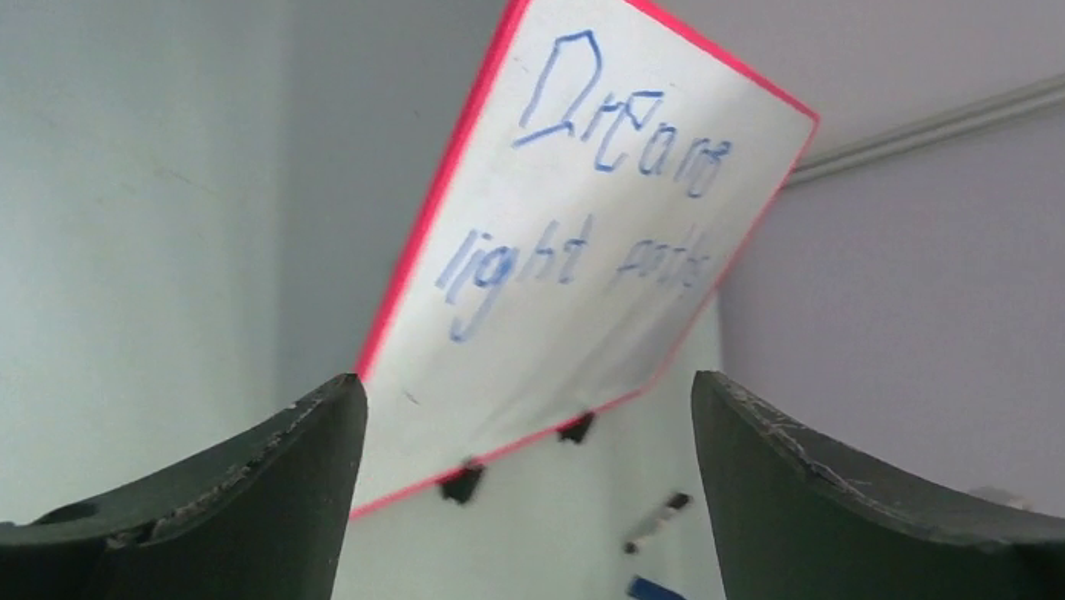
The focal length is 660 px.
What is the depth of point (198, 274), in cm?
34.4
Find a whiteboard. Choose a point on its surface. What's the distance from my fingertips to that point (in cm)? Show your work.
Where the fingertips would meet: pixel (530, 394), depth ≈ 14.9 cm
Whiteboard: pixel (629, 144), depth ≈ 33.6 cm
Ahead = object depth − fingertip depth = 33.6 − 14.9 = 18.7 cm
Right of the fingertips ≈ 4.9 cm
Down from the fingertips ≈ -10.3 cm
Total distance = √(ahead² + right² + down²) = √(18.7² + 4.9² + (-10.3)²) = 21.9 cm
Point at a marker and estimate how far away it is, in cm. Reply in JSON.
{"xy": [678, 501], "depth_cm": 71.3}
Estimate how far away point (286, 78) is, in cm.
41.4
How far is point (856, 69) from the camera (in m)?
0.794
